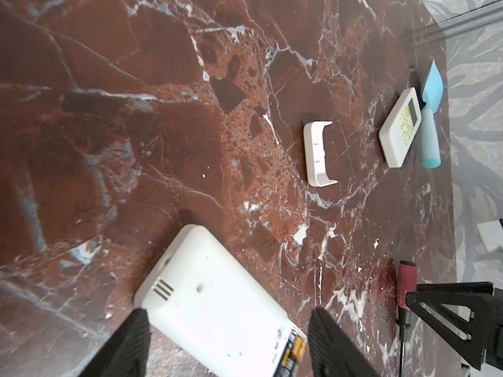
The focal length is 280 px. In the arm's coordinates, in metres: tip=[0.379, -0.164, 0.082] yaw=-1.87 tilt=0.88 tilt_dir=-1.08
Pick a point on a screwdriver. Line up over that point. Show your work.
Screwdriver: pixel (407, 269)
Where the gripper would land: (148, 285)
Error right in the picture ≈ 0.357 m
Error up in the picture ≈ -0.045 m (measured parallel to the ground, though from here the point appears above the landing spot)
Picture right, in the arm's axes = (cos(yaw), sin(yaw)) = (cos(-1.87), sin(-1.87)) = (-0.295, -0.956)
Picture up, in the arm's axes = (-sin(yaw), cos(yaw)) = (0.956, -0.295)
Move = error right × picture right + error up × picture up = 0.357 × (-0.295, -0.956) + (-0.045) × (0.956, -0.295) = (-0.148, -0.328) m
Goal = tip + move = (0.379, -0.164) + (-0.148, -0.328) = (0.231, -0.492) m
Length of the move = √((-0.148)² + (-0.328)²) = 0.360 m
Lined up already (within 0.02 m)? 0.360 ≥ 0.02, so no
